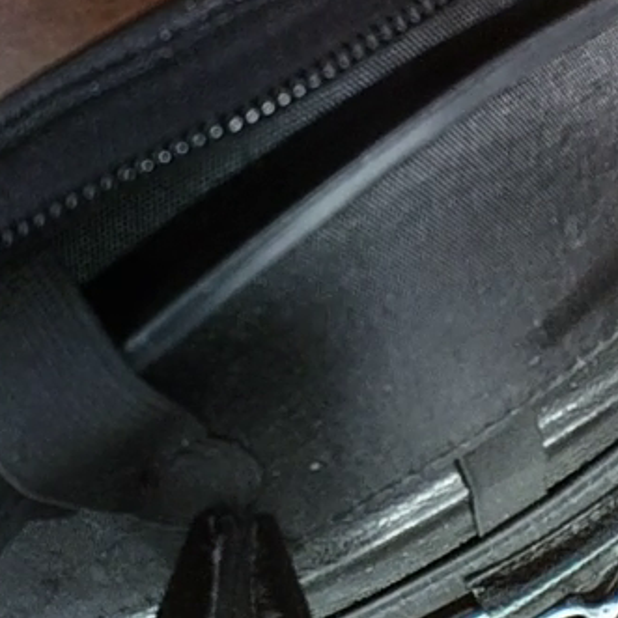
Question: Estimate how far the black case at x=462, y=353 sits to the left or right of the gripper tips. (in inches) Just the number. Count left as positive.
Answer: -1.5

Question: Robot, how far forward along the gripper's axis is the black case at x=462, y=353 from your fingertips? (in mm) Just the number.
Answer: 18

